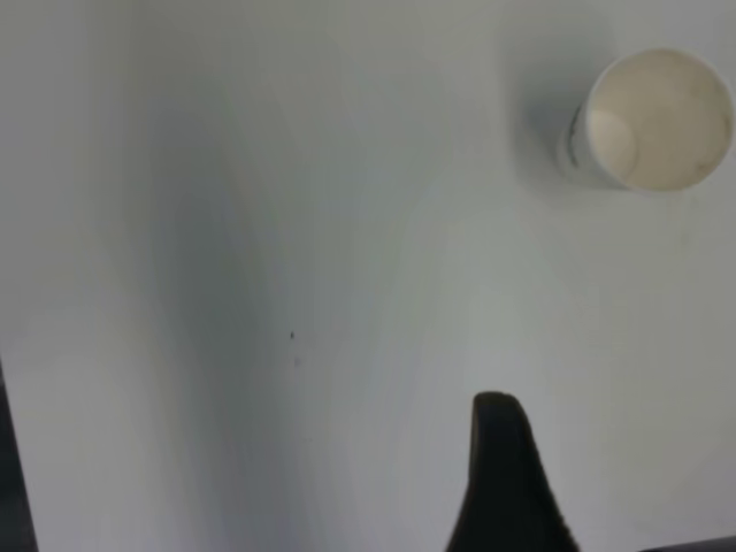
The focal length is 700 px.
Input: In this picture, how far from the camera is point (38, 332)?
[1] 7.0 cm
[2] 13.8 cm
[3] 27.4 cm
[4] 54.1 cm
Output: 4
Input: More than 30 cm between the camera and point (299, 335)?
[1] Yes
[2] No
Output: 1
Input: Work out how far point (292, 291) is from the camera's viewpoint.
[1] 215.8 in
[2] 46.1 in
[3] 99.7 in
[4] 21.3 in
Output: 4
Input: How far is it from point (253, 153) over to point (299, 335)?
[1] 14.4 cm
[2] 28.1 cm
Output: 1
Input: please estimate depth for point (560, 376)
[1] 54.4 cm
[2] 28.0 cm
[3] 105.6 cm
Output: 1
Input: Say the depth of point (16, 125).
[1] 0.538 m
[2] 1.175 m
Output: 1
